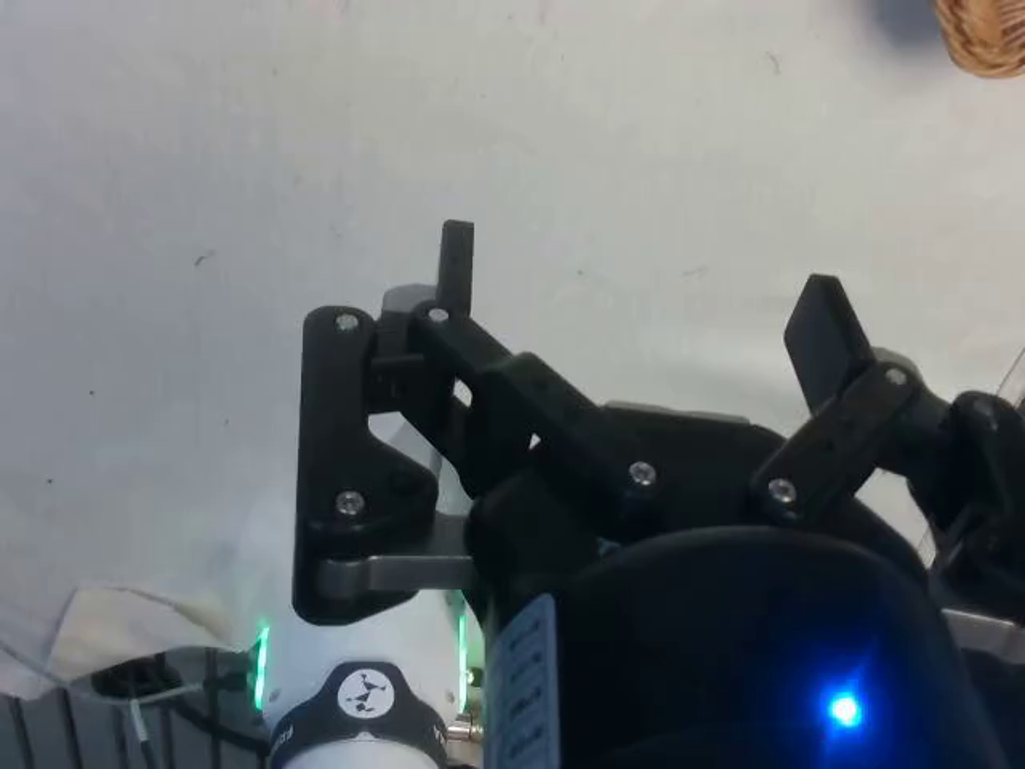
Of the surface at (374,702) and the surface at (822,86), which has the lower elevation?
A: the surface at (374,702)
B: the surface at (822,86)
B
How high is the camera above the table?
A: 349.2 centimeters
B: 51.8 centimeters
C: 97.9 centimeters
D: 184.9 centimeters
B
